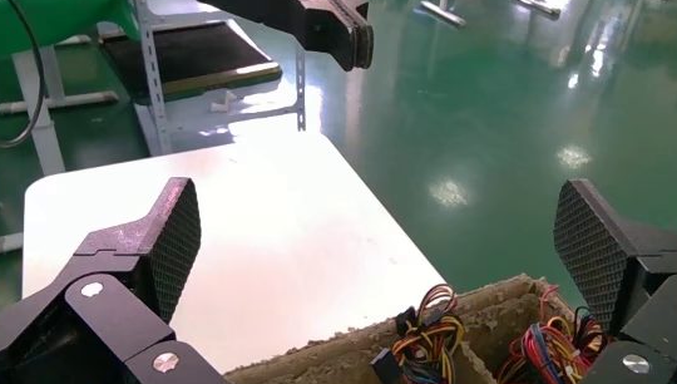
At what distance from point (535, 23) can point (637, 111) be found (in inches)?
48.14

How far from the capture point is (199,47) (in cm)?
196.5

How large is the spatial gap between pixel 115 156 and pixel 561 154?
1838mm

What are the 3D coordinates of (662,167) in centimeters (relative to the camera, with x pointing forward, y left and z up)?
(230.2, -137.8, 10.5)

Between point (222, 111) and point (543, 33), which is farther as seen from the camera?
point (543, 33)

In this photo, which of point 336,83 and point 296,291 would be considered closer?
point 296,291

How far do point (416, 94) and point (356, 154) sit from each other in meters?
0.661

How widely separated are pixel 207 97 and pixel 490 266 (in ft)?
3.546

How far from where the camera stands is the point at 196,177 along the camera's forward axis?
3.398 ft

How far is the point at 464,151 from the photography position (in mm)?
2337

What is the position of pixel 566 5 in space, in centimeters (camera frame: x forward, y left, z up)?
(395.9, -168.8, 138.2)

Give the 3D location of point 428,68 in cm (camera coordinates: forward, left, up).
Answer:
(300.8, -49.9, 68.9)

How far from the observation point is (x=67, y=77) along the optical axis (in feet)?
8.890

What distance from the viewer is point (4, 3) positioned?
120.7 centimetres

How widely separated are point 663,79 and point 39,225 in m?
3.184

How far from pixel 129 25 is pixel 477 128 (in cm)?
162.8

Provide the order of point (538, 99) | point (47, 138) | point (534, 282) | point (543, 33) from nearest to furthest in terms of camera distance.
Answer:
point (534, 282) < point (47, 138) < point (538, 99) < point (543, 33)

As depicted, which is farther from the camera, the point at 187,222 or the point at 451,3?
the point at 451,3

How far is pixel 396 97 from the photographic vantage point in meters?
2.724

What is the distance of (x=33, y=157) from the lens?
2146 millimetres

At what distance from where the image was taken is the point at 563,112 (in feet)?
8.696

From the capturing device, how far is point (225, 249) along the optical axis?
882 mm

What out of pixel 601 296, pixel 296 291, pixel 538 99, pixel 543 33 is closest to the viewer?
pixel 601 296
